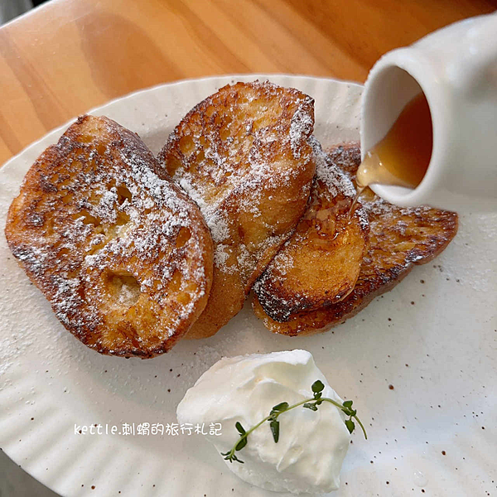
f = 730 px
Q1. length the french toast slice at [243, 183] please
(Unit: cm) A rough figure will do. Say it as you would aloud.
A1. ten centimetres

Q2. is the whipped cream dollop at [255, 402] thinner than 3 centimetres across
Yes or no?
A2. no

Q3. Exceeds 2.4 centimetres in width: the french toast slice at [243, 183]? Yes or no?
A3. yes

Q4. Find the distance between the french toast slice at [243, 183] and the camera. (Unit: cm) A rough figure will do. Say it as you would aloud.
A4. twenty-nine centimetres

